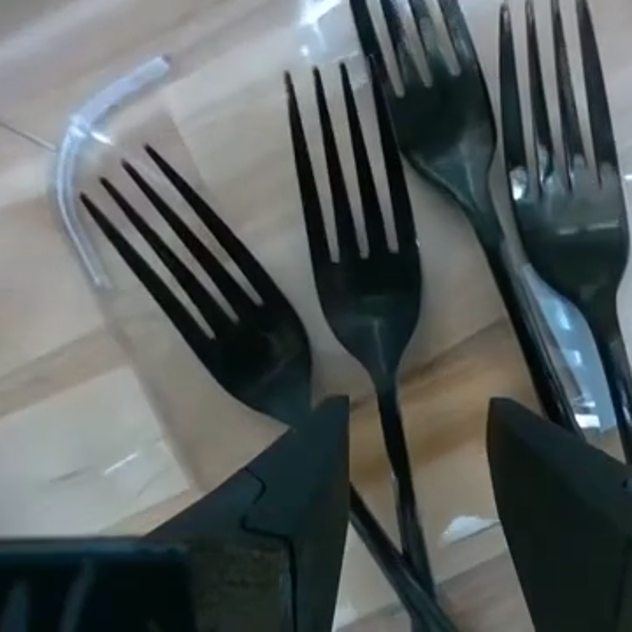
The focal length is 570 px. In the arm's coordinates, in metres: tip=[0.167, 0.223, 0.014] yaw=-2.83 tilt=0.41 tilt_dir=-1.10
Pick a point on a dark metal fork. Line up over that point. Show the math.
Dark metal fork: pixel (443, 122)
Going straight down, the gripper lands at: (419, 409)
Offset right in the image ≈ 0.007 m
Offset up in the image ≈ 0.063 m
Image right, in the arm's axes = (cos(yaw), sin(yaw)) = (cos(-2.83), sin(-2.83)) = (-0.952, -0.307)
Image up, in the arm's axes = (-sin(yaw), cos(yaw)) = (0.307, -0.952)
Move = offset right · image right + offset up · image up = 0.007 · (-0.952, -0.307) + 0.063 · (0.307, -0.952) = (0.013, -0.062) m
New position = tip + move = (0.167, 0.223) + (0.013, -0.062) = (0.180, 0.161) m
Distance to move = √(0.013² + (-0.062)²) = 0.063 m
Lined up to begin with (within 0.02 m)? 0.063 ≥ 0.02, so no
